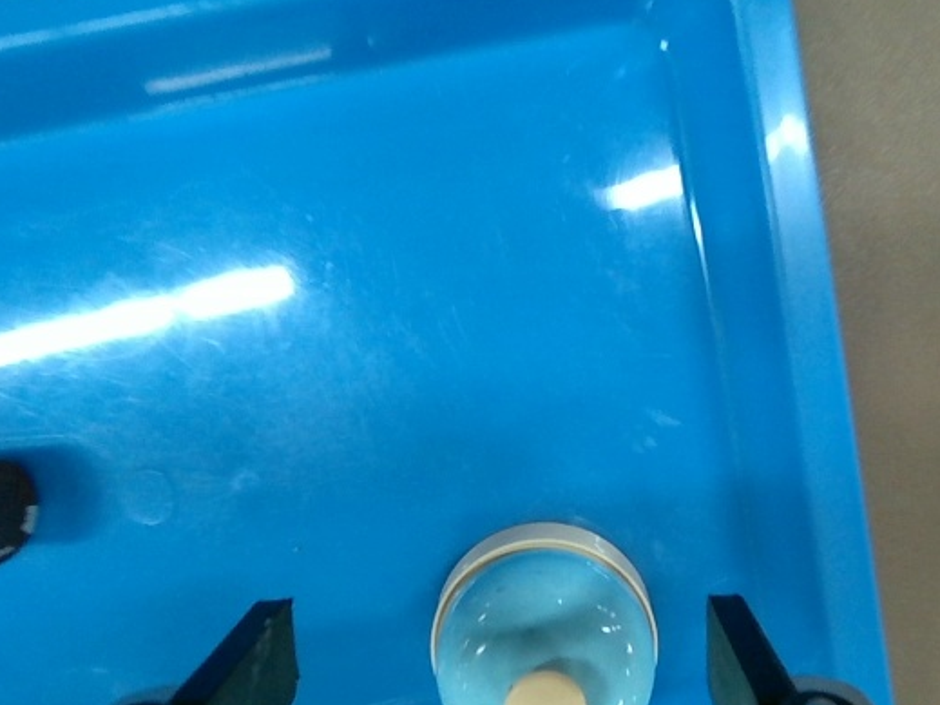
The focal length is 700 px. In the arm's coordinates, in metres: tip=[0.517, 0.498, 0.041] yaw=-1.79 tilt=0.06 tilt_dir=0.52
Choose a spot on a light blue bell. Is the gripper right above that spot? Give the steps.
Light blue bell: at (546, 646)
Spot straight below the gripper: (507, 573)
Gap right in the picture ~ 0.010 m
Gap up in the picture ~ -0.014 m
Picture right, in the arm's axes = (cos(yaw), sin(yaw)) = (cos(-1.79), sin(-1.79)) = (-0.217, -0.976)
Picture up, in the arm's axes = (-sin(yaw), cos(yaw)) = (0.976, -0.217)
Move = gap right * picture right + gap up * picture up = 0.010 * (-0.217, -0.976) + (-0.014) * (0.976, -0.217) = (-0.016, -0.007) m
Target = tip + move = (0.517, 0.498) + (-0.016, -0.007) = (0.501, 0.491) m
Distance to move = sqrt((-0.016)**2 + (-0.007)**2) = 0.017 m
Lined up (within 0.02 m)? 0.017 < 0.02, so yes
